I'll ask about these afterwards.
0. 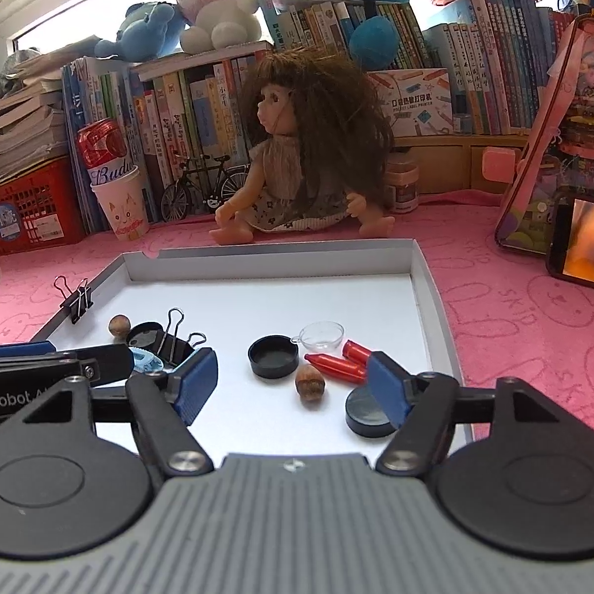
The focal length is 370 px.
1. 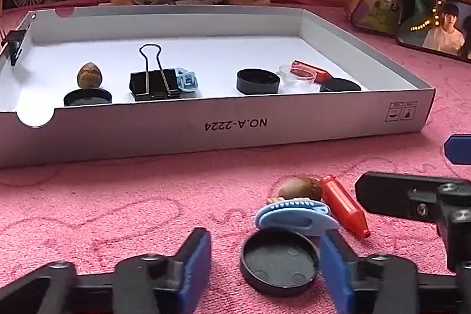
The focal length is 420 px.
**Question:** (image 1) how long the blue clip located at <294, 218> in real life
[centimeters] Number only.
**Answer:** 3.5

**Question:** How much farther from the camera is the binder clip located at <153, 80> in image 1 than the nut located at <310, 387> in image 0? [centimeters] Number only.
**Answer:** 8.7

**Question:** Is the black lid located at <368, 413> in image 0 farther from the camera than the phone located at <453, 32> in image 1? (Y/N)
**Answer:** N

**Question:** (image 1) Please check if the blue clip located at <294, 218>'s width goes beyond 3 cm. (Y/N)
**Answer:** N

